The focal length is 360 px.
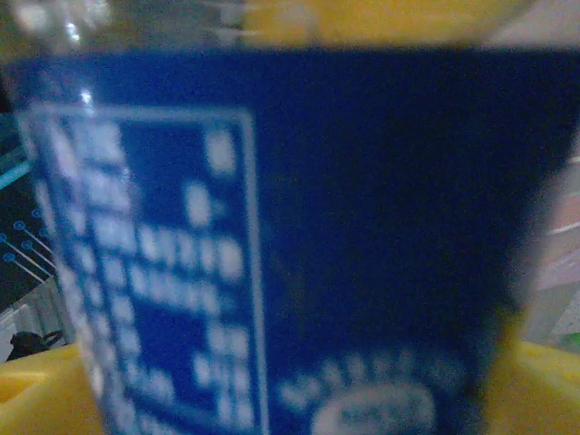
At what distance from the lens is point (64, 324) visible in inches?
24.26

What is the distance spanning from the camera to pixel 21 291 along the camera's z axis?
27.83 inches

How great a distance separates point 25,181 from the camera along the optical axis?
2.097 feet

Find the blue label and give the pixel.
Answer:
(317,227)

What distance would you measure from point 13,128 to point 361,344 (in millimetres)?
748

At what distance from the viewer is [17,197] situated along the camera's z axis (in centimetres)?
63.9

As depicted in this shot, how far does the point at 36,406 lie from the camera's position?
6.3 cm

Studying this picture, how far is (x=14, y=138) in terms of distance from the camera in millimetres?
604

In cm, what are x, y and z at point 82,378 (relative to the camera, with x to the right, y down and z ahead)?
(-4.4, 3.4, 7.5)

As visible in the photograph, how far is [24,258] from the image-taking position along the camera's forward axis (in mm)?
687

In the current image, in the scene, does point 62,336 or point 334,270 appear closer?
point 334,270

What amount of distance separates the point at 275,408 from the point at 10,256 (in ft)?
2.66

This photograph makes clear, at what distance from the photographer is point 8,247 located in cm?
66.1

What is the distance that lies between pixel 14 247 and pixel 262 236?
807mm

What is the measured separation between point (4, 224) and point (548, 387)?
814mm

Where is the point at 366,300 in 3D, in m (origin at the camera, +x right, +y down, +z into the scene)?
(0.012, 0.013, 0.056)

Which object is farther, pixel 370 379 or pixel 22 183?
pixel 22 183

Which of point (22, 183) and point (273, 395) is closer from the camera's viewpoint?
point (273, 395)
